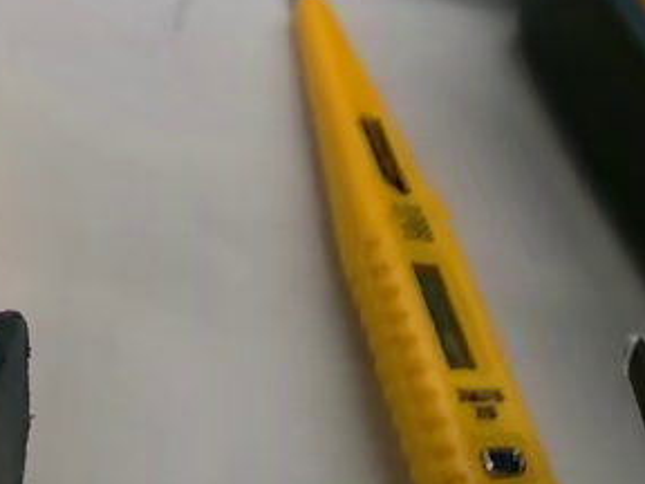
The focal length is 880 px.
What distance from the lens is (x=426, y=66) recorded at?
0.16 metres

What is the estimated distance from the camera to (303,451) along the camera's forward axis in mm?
123

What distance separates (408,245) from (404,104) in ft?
0.11

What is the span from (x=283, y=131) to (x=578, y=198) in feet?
0.17

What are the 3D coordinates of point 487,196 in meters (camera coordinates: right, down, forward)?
(0.027, -0.007, 0.148)

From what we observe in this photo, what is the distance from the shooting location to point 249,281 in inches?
5.44

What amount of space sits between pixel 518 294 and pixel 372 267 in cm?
2.3

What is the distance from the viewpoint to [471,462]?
11.7 cm

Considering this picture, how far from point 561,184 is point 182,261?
2.54 inches

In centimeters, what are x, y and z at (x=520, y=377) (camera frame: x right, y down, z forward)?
(2.9, 2.0, 12.9)

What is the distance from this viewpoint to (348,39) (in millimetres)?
165

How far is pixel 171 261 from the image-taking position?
0.458 feet

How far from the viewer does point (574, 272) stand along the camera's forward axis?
0.459 ft

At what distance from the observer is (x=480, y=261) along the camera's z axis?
14.1 centimetres

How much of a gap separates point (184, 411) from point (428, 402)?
0.116 feet

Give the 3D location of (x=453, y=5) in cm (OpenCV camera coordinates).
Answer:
(2.4, -4.4, 17.1)

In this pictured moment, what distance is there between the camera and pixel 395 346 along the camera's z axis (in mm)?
129

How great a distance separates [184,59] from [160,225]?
36mm
